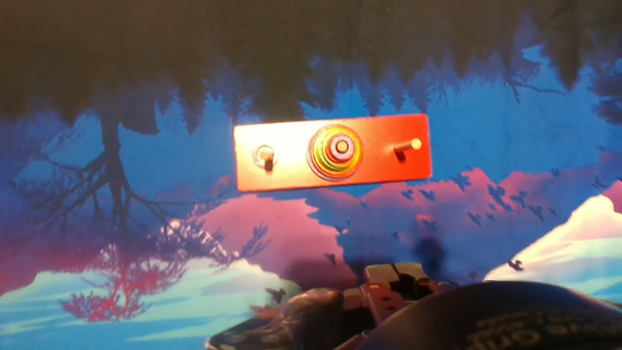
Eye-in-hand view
Along the viewing direction, how far away is point (57, 266)?
About 39.1 centimeters
How far from the camera would you say point (81, 292) is?
About 39.2 centimeters
Work out how far point (32, 27) is from the camera's viewpoint.
About 39.3 centimeters
From this vantage point, how far off is point (473, 86)?
About 42.1 centimeters
What is the distance between point (32, 27) and point (473, 86), measured point to point?
About 40.7 centimeters
